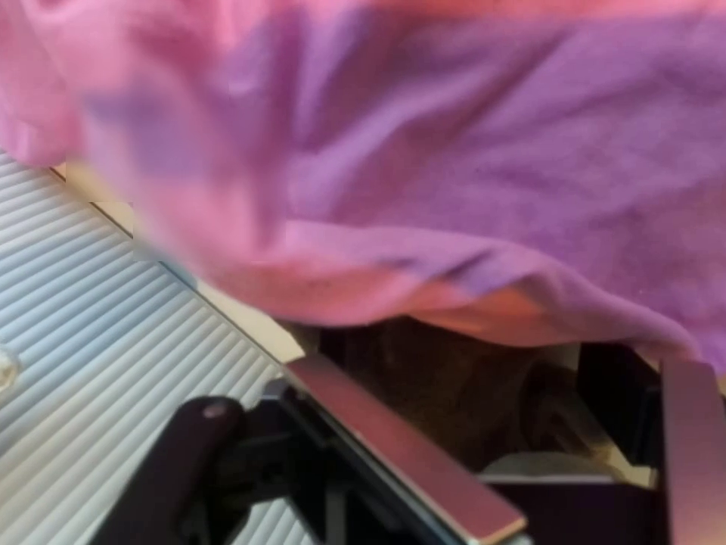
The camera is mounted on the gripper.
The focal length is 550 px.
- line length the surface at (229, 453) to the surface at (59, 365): 15.2 centimetres.
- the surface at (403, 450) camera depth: 8.9 centimetres.
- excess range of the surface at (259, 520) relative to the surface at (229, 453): 13.9 centimetres.
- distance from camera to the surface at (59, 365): 21.7 centimetres.
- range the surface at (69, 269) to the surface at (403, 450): 20.6 centimetres.
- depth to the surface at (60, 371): 21.6 centimetres.
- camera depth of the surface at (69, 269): 24.2 centimetres.
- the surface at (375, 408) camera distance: 10.3 centimetres.
